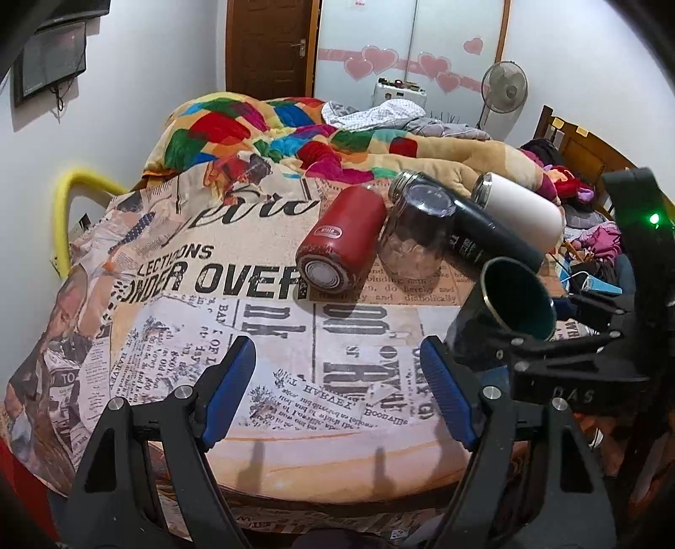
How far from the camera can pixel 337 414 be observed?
174 mm

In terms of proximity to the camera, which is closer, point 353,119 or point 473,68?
point 353,119

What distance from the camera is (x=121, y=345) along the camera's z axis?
204 millimetres

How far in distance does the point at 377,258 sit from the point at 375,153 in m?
0.539

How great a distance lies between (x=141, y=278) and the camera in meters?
0.290

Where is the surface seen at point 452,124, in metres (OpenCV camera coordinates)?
(0.390, -0.502, 0.719)

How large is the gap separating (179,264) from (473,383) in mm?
297

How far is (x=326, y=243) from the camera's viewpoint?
20.6cm

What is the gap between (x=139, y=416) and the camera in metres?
0.055

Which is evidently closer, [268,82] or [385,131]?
[385,131]

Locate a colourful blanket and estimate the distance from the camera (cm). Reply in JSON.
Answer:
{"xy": [261, 127], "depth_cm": 69.5}

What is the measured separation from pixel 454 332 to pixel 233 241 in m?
0.252

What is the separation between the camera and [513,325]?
0.563 feet

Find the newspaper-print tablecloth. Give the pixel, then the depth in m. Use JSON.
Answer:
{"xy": [253, 321], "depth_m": 0.222}

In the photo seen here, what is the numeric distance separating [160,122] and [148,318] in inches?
71.04

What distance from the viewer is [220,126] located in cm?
56.7

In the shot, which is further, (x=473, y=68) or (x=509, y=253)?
(x=473, y=68)

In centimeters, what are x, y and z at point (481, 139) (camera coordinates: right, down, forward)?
(47.5, -43.8, 68.4)

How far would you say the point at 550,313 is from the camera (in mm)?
140
